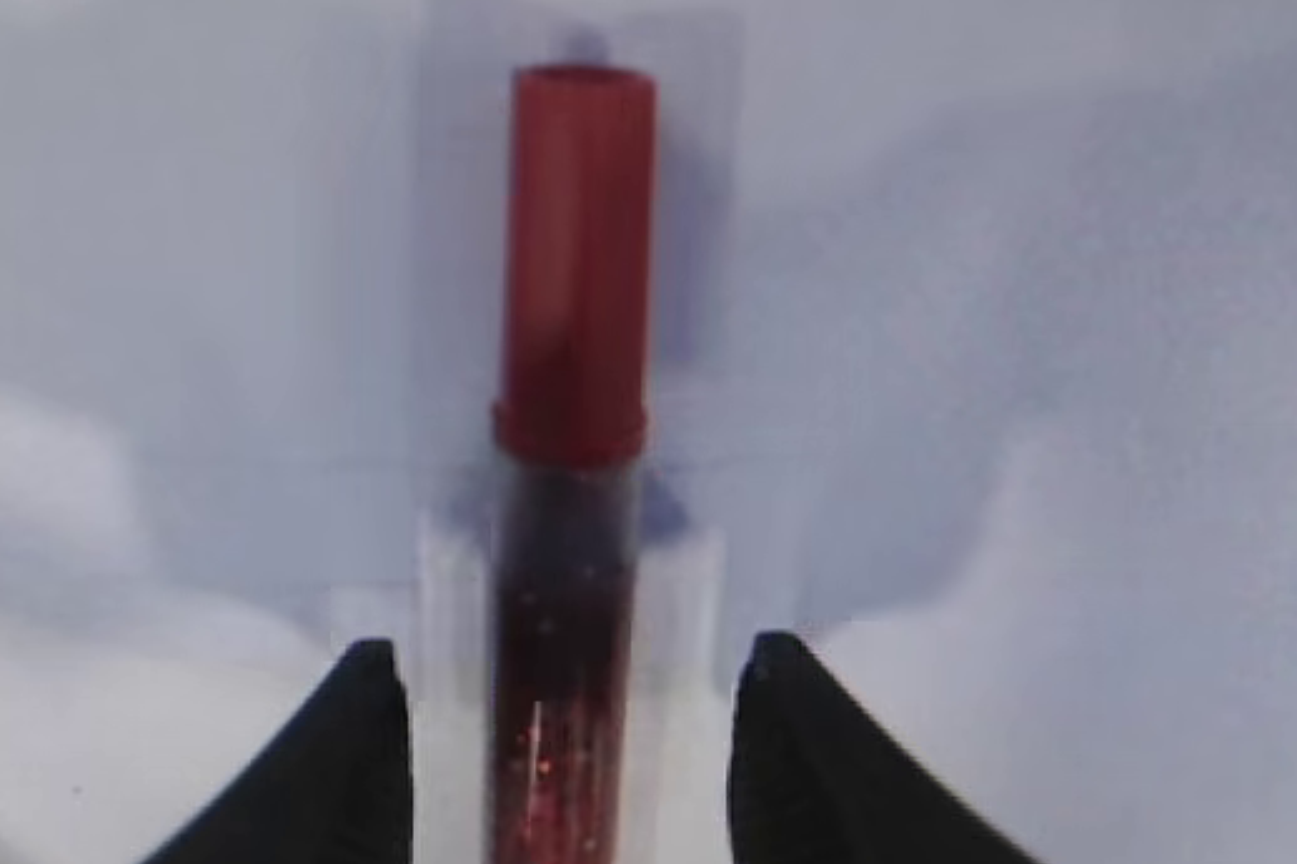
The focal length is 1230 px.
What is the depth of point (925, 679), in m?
0.131
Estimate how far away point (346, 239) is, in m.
0.112
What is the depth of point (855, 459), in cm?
12.0
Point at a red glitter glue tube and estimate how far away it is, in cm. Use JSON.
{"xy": [567, 416], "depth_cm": 10.5}
